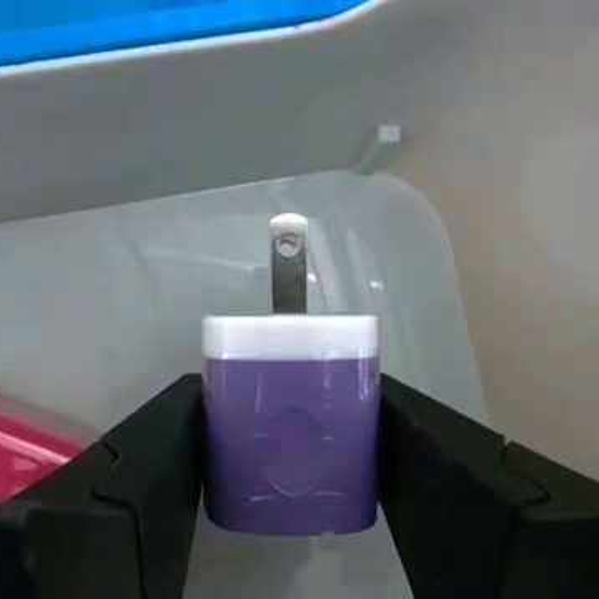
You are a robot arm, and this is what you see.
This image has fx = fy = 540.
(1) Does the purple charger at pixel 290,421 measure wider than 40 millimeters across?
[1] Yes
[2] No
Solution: 2
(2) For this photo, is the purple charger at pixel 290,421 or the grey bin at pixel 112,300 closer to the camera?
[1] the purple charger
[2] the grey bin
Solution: 1
